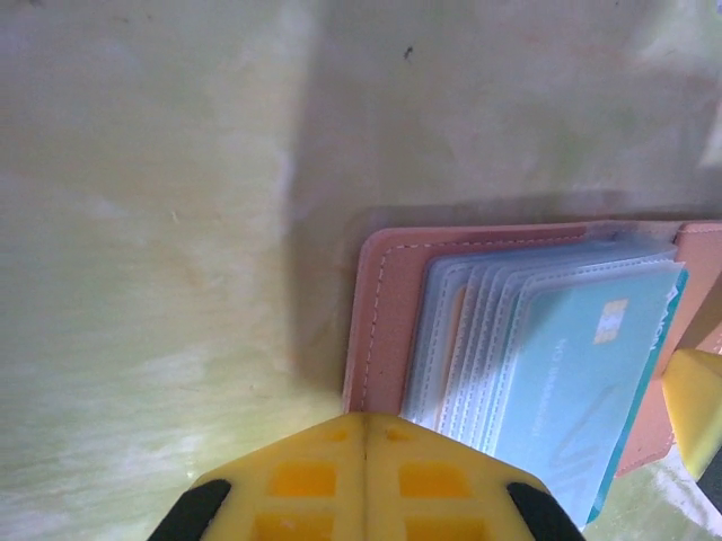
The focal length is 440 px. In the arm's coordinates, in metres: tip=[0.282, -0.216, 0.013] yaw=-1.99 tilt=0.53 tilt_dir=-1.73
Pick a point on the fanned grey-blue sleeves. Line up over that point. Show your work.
Fanned grey-blue sleeves: at (473, 326)
Spot straight below the gripper: (366, 408)
Error right in the picture ≈ 0.017 m
Error up in the picture ≈ 0.020 m
Picture right, in the arm's axes = (cos(yaw), sin(yaw)) = (cos(-1.99), sin(-1.99)) = (-0.407, -0.913)
Picture up, in the arm's axes = (-sin(yaw), cos(yaw)) = (0.913, -0.407)
Move = error right × picture right + error up × picture up = 0.017 × (-0.407, -0.913) + 0.020 × (0.913, -0.407) = (0.011, -0.024) m
New position = tip + move = (0.282, -0.216) + (0.011, -0.024) = (0.293, -0.240) m
Length of the move = √(0.011² + (-0.024)²) = 0.026 m
Lined up before the move (within 0.02 m)? 0.026 ≥ 0.02, so no
